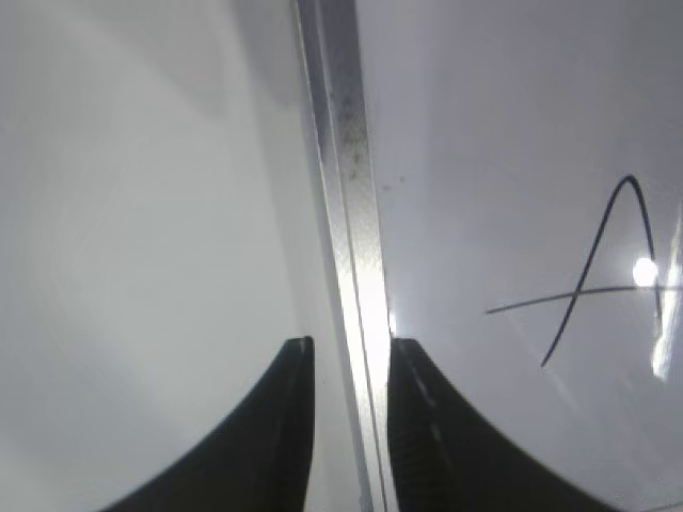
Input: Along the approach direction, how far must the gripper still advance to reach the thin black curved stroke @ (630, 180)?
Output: 8.8 cm.
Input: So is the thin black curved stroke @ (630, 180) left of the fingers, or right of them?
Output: Right.
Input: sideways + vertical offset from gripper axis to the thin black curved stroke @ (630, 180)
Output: 10.1 cm right, then 2.7 cm up.
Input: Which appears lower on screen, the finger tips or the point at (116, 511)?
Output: The point at (116, 511).
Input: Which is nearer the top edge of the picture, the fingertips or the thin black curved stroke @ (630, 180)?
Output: The thin black curved stroke @ (630, 180).
